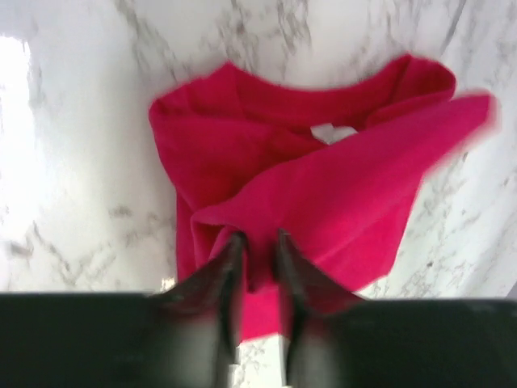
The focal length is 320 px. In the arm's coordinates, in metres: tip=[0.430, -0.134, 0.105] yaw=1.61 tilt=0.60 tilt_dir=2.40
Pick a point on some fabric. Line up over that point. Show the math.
Fabric: pixel (246, 166)
Going straight down, the gripper lands at: (220, 188)
Error right in the picture ≈ 0.019 m
Error up in the picture ≈ 0.009 m
Picture right, in the arm's axes = (cos(yaw), sin(yaw)) = (cos(1.61), sin(1.61)) = (-0.039, 0.999)
Picture up, in the arm's axes = (-sin(yaw), cos(yaw)) = (-0.999, -0.039)
Move = error right × picture right + error up × picture up = 0.019 × (-0.039, 0.999) + 0.009 × (-0.999, -0.039) = (-0.010, 0.019) m
New position = tip + move = (0.430, -0.134) + (-0.010, 0.019) = (0.420, -0.115) m
Distance to move = √((-0.010)² + 0.019²) = 0.021 m
Lined up already (within 0.02 m)? 0.021 ≥ 0.02, so no
